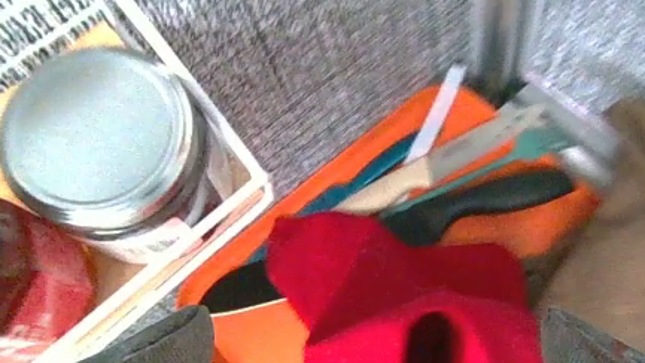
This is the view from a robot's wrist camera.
(1) To tow the red cloth seen at x=456, y=325 closer to the centre of the photo, which side of it should the rope be tied to, left or right? Return JSON.
Solution: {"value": "left"}
(2) If the two vertical halves of the frame changed places, would the part of the red cloth seen at x=456, y=325 be found to the left of the centre line? Return JSON.
Solution: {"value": "yes"}
